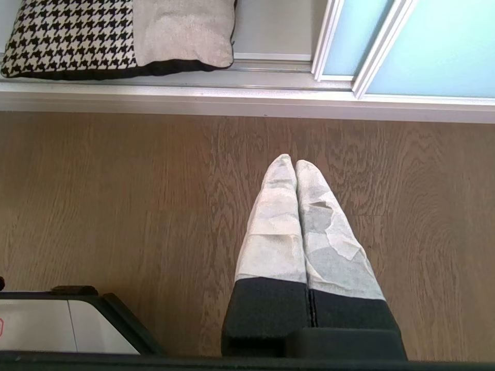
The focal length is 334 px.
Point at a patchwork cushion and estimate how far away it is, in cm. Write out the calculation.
Pixel: (116, 36)
Opposite edges: (7, 40), (232, 40)
Size in pixels = 232 - 7 = 225 px
Actual size ~ 39.6 cm
Depth = focal length * actual size / size in pixels = 334 * 39.6 / 225 = 58.8 cm
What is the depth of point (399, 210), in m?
0.70
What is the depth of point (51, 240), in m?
0.68
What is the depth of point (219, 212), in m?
0.69
